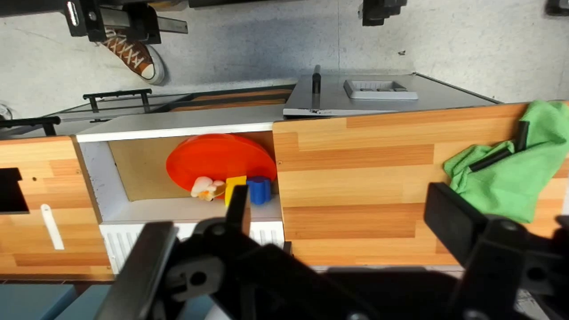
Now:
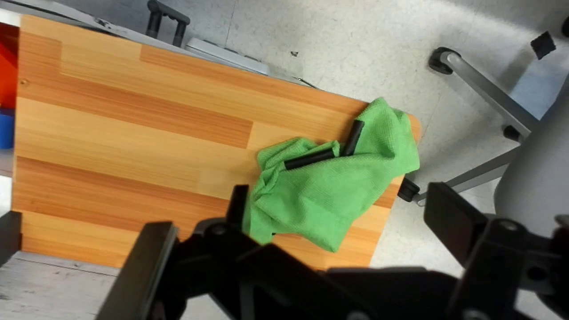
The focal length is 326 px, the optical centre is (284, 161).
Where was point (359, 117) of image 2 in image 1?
[523, 118]
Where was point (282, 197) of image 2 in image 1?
[475, 191]
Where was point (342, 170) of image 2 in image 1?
[521, 161]
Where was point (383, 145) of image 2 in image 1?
[552, 134]
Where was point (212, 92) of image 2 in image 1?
[400, 132]
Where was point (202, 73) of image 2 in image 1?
[391, 122]
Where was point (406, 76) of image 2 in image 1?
[523, 32]
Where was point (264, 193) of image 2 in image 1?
[459, 192]
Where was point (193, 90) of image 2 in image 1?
[386, 135]
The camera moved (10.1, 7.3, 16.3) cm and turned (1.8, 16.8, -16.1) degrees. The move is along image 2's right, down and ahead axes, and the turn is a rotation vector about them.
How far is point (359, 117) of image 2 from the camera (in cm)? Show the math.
In image 1: (523, 118)
Lens distortion: small
With the camera's turn undone = (523, 118) rotated by (-1.8, -16.8, 16.1) degrees = (401, 180)
Shift in y = 180 − 117 = 63 px
Pixels from centre = 180 − 161 = 19 px
Depth = (focal length × move down − pixels from centre × move ahead) ÷ shift = (326 × 7.3 − 19 × 16.3) ÷ 63 = (2379.8 − 309.7) ÷ 63 = 2070.1 ÷ 63 = 32.9 cm
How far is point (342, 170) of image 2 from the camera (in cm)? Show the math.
In image 1: (521, 161)
Lens distortion: small
With the camera's turn undone = (521, 161) rotated by (-1.8, -16.8, 16.1) degrees = (390, 215)
Shift in x = 390 − 342 = 48 px
Pixels from centre = 390 − 284 = 106 px
Depth = (focal length × move right − pixels from centre × move ahead) ÷ shift = (326 × 10.1 − 106 × 16.3) ÷ 48 = (3292.6 − 1727.8) ÷ 48 = 1564.8 ÷ 48 = 32.6 cm
